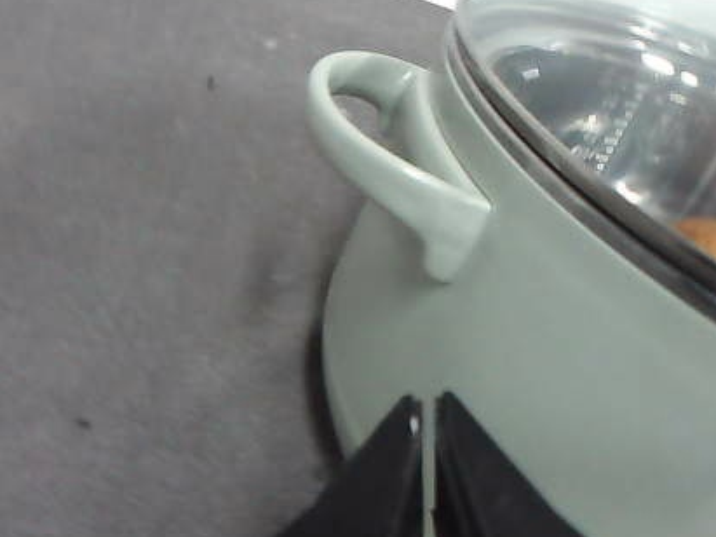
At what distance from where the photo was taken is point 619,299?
0.158m

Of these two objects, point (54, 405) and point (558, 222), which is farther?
point (54, 405)

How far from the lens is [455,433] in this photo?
0.366ft

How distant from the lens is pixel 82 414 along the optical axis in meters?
0.258

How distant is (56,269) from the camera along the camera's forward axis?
0.999 ft

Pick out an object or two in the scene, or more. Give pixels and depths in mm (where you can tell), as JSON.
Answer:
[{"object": "glass lid", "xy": [695, 142]}, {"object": "steamer", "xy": [626, 403], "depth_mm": 161}]

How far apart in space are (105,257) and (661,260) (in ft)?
0.748

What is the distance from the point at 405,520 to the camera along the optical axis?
0.092 metres

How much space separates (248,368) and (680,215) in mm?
196

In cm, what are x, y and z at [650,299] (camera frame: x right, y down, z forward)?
(5.8, 0.6, 15.3)

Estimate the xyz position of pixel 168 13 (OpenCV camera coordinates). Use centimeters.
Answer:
(-12.0, -16.3, 51.3)

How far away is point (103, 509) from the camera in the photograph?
0.772 ft

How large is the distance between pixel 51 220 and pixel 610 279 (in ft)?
0.787

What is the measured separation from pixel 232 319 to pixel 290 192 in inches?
3.91

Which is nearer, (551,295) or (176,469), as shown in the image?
(551,295)

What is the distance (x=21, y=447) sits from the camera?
0.801ft

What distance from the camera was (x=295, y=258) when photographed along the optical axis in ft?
1.154

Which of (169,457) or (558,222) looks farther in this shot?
(169,457)
